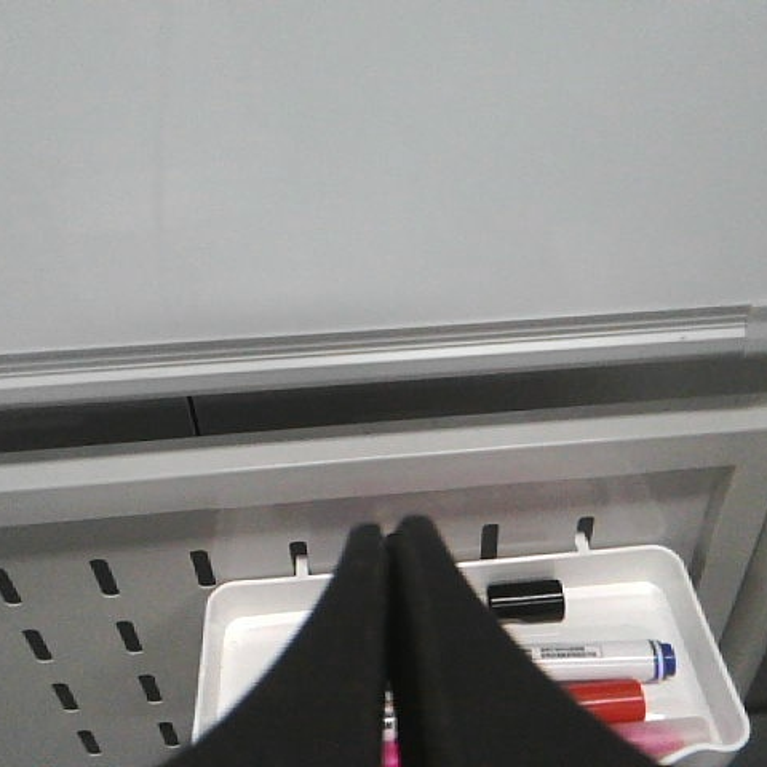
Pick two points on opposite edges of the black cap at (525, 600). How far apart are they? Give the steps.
True size ~ 1.7 cm
Endpoints: (525, 581), (526, 622)
Apparent size = sqrt((526 - 525)**2 + (622 - 581)**2) = 41 px
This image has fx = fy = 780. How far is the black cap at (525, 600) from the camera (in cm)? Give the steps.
Depth = focal length * true size / apparent size = 780 * 1.7 / 41 = 32.3 cm
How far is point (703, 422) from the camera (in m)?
0.29
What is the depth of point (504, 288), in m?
0.25
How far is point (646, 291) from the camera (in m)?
0.26
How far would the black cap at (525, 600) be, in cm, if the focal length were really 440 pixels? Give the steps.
Depth = focal length * true size / apparent size = 440 * 1.7 / 41 = 18.2 cm
